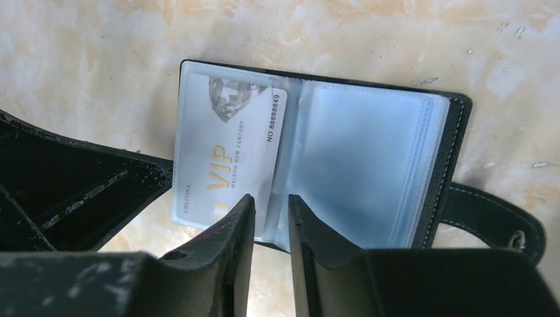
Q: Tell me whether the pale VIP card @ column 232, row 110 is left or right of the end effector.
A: Pretty sure it's left.
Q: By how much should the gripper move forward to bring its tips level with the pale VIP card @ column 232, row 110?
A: Around 4.2 centimeters to go.
